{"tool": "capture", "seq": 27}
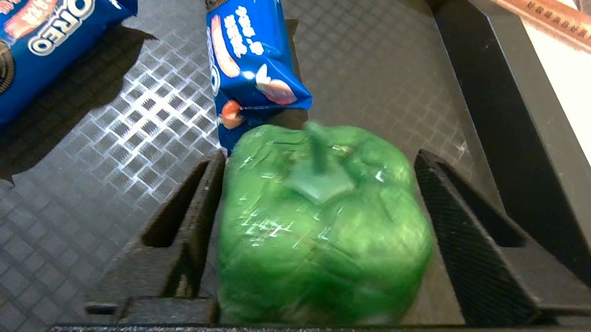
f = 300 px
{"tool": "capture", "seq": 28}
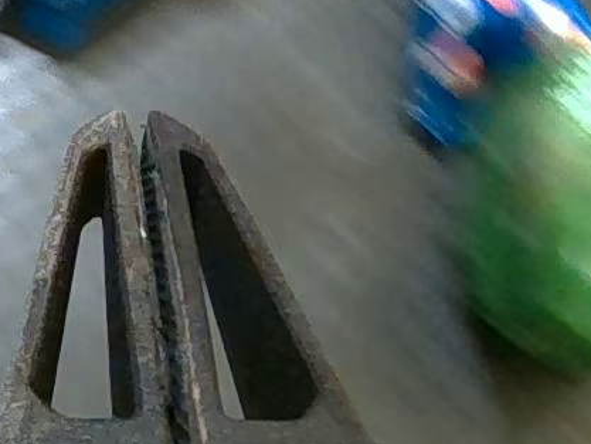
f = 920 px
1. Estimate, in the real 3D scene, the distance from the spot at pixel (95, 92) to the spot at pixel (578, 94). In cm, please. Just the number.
13.4
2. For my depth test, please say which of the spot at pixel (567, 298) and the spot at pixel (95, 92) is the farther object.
spot at pixel (95, 92)
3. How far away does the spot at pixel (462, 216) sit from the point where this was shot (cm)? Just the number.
30.1
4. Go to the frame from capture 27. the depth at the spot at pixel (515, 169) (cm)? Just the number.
17.9
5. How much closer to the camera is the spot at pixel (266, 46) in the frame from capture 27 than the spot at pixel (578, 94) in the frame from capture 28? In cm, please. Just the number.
11.0
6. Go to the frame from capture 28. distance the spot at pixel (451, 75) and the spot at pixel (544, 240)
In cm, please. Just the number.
7.8
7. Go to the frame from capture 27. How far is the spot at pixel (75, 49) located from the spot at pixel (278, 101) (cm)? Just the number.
11.6
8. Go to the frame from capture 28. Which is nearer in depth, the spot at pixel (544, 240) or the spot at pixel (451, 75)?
spot at pixel (544, 240)
